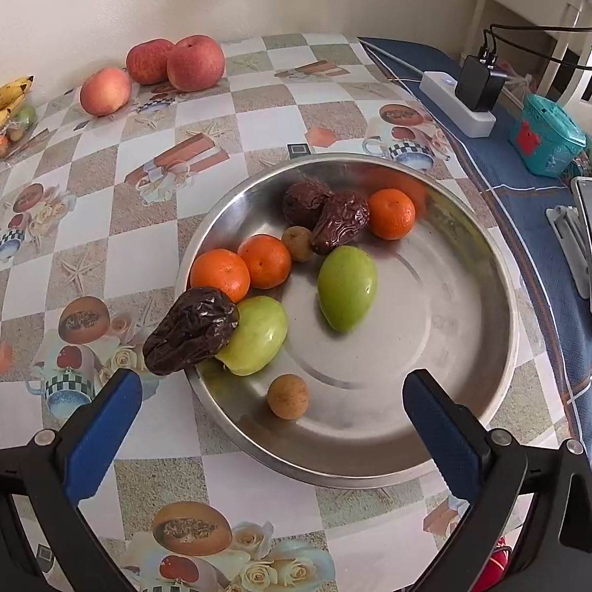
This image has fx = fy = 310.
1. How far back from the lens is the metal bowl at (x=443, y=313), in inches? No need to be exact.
It's 8 in away.
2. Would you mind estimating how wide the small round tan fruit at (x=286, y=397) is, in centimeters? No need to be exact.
2 cm or so.
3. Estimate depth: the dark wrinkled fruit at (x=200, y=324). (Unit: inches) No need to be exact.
Approximately 6 in.
